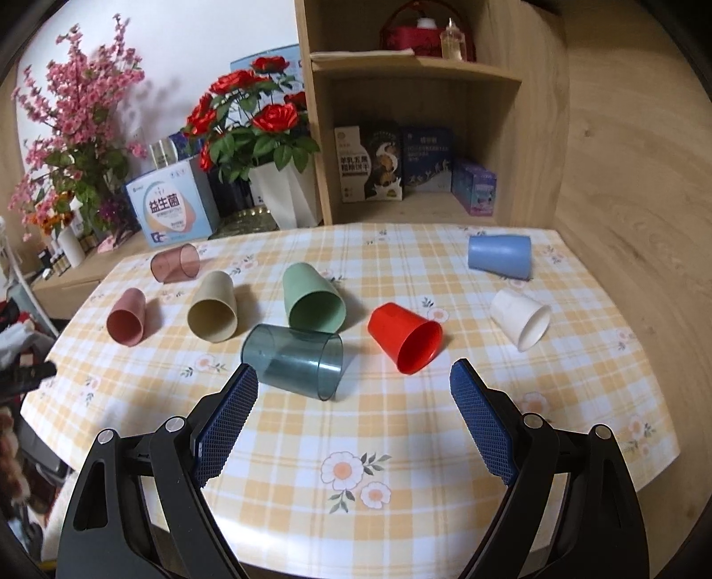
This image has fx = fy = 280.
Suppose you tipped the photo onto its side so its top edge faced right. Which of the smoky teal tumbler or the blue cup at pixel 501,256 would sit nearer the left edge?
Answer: the smoky teal tumbler
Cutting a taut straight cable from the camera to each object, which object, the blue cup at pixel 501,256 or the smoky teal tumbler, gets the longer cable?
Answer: the blue cup
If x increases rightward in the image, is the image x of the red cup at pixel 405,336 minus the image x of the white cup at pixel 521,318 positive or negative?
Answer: negative
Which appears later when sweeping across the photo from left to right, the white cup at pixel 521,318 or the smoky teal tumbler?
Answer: the white cup
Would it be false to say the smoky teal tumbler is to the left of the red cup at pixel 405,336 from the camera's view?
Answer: no
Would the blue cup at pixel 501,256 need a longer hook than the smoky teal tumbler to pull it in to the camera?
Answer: yes
